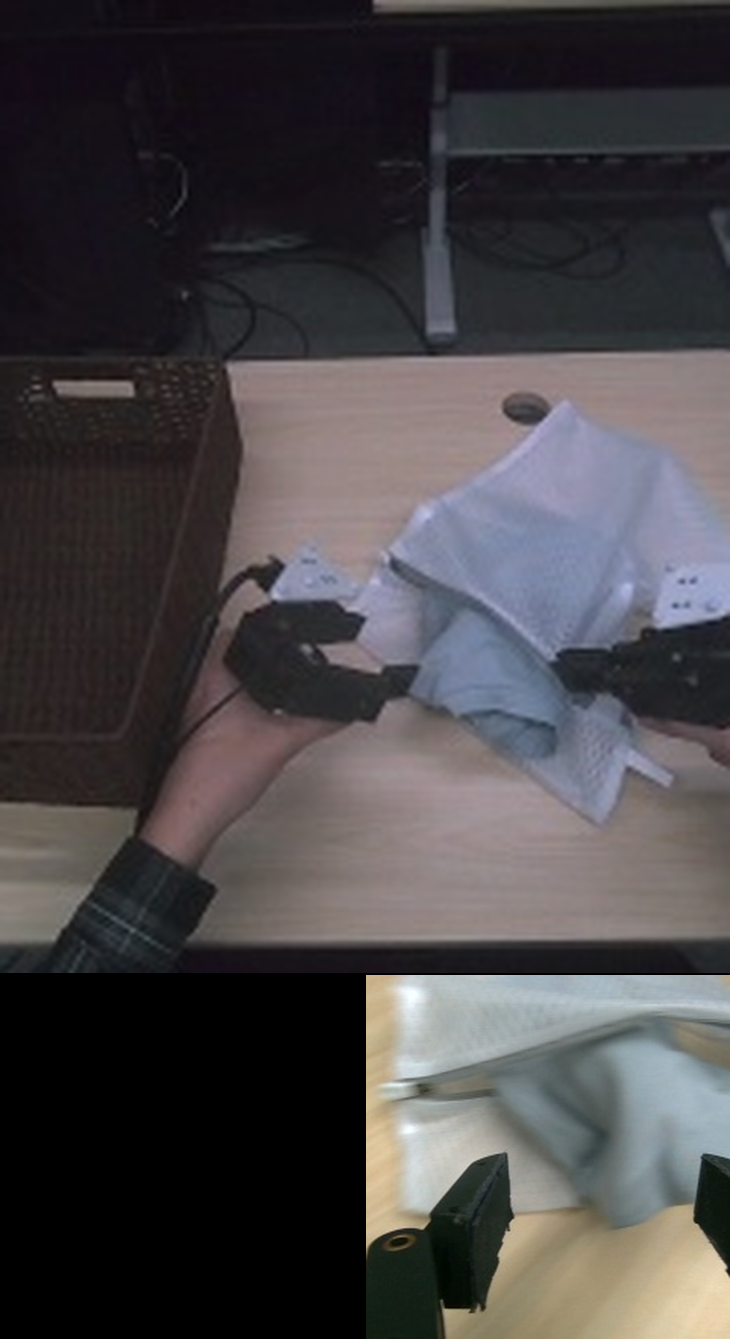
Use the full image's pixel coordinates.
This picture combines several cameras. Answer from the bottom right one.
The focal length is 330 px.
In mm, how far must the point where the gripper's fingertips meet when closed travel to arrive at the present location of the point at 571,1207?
81

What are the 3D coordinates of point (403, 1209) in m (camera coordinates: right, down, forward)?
(-0.078, 0.028, 0.184)

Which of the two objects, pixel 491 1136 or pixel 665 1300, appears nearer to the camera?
pixel 665 1300

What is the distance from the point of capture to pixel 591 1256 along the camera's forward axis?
0.580 ft

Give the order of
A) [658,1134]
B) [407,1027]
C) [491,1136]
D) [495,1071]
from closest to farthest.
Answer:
[658,1134] → [495,1071] → [491,1136] → [407,1027]

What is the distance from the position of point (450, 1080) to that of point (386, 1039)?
7.4 cm

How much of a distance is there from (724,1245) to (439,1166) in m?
0.160

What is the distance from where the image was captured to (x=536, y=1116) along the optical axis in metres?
0.186

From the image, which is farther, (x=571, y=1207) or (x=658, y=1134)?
(x=571, y=1207)

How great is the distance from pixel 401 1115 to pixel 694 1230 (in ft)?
0.631

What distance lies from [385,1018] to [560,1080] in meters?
0.164

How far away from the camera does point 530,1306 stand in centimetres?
16.3

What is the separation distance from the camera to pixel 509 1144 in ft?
0.677

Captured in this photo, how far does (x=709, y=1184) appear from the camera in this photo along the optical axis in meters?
0.089

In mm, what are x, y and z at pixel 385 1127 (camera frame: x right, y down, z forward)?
(-99, -18, 209)

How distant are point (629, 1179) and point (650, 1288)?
65 mm

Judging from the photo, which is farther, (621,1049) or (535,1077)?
(535,1077)

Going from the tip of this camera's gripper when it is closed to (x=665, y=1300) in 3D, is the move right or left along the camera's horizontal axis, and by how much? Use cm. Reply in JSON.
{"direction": "right", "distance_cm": 4.2}

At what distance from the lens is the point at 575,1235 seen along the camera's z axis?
182mm

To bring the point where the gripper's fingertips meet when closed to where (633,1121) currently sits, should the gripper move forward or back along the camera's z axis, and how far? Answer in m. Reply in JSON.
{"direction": "forward", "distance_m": 0.034}

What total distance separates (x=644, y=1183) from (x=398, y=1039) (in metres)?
0.196

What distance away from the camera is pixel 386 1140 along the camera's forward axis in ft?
0.671

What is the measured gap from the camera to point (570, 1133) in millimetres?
185

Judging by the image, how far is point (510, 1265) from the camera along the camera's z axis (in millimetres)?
173

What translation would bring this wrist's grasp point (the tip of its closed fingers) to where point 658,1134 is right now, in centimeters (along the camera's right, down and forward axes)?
(3.1, -1.8, 3.4)

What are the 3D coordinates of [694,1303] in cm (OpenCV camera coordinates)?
(7.7, 7.7, 16.7)

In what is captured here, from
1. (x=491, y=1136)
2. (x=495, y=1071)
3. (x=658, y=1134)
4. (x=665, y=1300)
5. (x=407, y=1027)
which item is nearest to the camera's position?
(x=658, y=1134)
